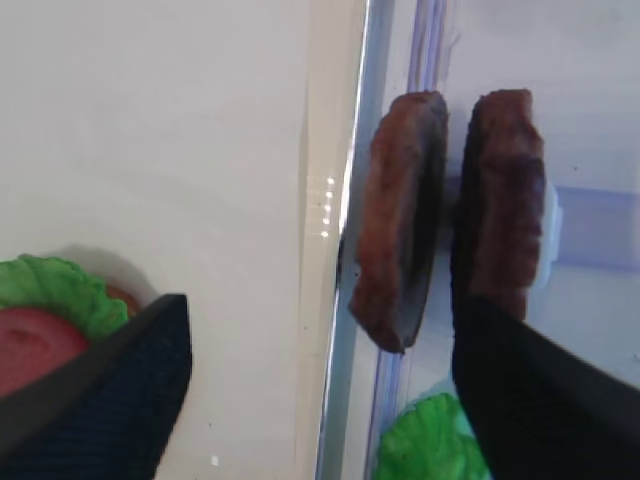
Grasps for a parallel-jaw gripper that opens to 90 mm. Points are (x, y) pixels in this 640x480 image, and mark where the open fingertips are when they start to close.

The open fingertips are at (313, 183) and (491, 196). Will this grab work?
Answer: No

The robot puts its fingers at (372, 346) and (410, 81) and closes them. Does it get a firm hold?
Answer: Yes

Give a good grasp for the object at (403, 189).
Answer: [[347, 334], [450, 85]]

